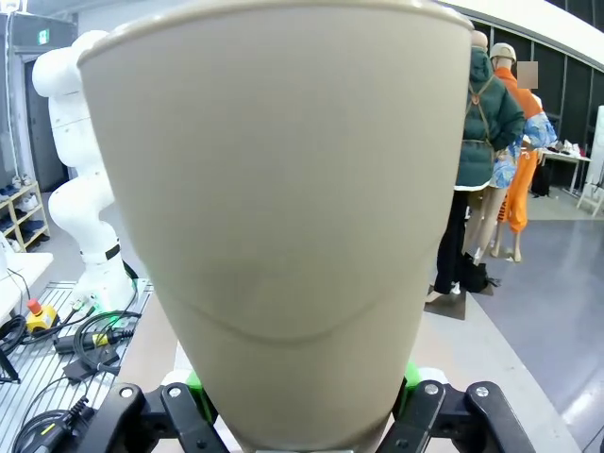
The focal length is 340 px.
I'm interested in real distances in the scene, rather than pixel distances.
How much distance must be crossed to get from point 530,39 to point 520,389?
4.34m

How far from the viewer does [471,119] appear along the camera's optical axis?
1563mm

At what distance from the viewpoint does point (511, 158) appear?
1803 millimetres

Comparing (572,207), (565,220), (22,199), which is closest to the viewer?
(22,199)

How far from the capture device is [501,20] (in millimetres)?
3133

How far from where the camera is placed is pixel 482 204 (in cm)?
200.8

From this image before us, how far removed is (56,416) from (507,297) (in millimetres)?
2497

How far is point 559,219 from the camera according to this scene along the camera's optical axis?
3.45 m

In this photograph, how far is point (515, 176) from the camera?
2.24 meters

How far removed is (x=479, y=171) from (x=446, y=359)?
1411mm

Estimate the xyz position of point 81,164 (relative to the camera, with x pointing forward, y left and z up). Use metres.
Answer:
(0.693, 0.535, 0.178)

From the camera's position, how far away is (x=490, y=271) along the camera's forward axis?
2.38 meters

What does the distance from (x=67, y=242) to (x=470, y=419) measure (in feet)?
11.13

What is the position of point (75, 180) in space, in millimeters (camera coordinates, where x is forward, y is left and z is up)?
(685, 543, 138)

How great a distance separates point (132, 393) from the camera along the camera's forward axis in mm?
90

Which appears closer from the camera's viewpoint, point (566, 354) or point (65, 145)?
point (65, 145)

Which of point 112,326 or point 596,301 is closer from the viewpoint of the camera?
point 112,326
